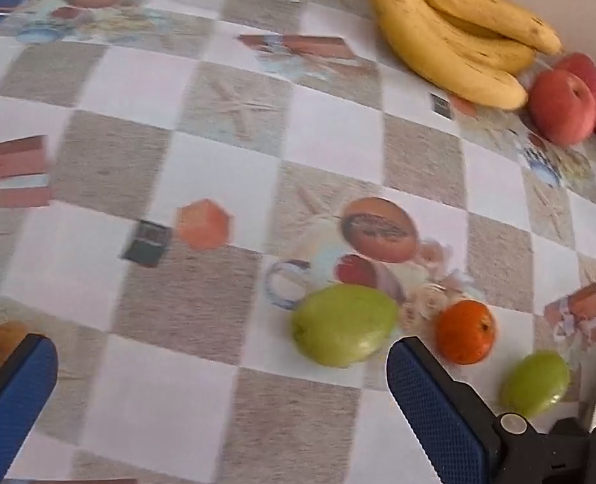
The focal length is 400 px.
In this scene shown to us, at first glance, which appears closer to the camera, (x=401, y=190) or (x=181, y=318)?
(x=181, y=318)

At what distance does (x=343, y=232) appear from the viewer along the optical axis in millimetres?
232

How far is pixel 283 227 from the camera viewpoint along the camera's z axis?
22.4cm

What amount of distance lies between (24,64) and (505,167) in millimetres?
373

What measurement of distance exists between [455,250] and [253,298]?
137mm

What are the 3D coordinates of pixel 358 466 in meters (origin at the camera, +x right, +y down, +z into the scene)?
(0.037, 0.117, 0.186)

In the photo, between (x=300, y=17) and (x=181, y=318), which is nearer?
(x=181, y=318)

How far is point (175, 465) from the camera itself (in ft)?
0.535

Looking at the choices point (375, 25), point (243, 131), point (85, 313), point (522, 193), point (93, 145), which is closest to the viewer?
point (85, 313)

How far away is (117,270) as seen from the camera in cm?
19.0

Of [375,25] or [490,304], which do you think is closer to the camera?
[490,304]

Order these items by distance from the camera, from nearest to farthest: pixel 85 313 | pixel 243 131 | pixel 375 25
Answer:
1. pixel 85 313
2. pixel 243 131
3. pixel 375 25

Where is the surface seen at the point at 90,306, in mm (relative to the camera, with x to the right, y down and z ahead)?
(-103, 34, 179)

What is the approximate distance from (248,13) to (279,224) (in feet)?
0.627

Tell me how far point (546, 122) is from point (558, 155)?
0.036 m

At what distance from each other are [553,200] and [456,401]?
0.294 metres

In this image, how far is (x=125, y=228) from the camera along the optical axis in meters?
0.198

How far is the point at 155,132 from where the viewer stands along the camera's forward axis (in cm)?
22.1

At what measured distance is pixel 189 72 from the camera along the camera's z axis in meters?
0.242

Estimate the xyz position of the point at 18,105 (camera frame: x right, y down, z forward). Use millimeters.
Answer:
(-177, -88, 200)

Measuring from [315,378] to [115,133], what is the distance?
181 mm

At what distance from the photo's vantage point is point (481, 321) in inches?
8.00

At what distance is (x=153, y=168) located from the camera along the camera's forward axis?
21.4 centimetres
